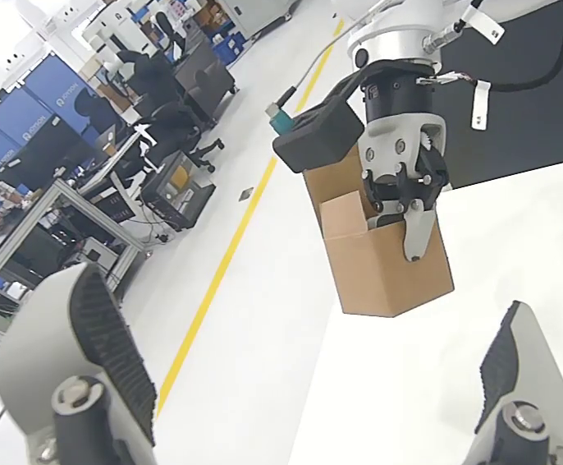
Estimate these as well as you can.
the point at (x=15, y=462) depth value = 2.6 meters.
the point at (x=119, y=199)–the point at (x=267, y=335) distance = 2.1 meters.
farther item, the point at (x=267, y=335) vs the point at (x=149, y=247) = The point at (x=149, y=247).
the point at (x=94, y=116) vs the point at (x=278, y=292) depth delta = 1.9 meters.
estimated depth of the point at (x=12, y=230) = 2.8 meters.
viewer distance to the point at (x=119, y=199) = 3.3 meters.
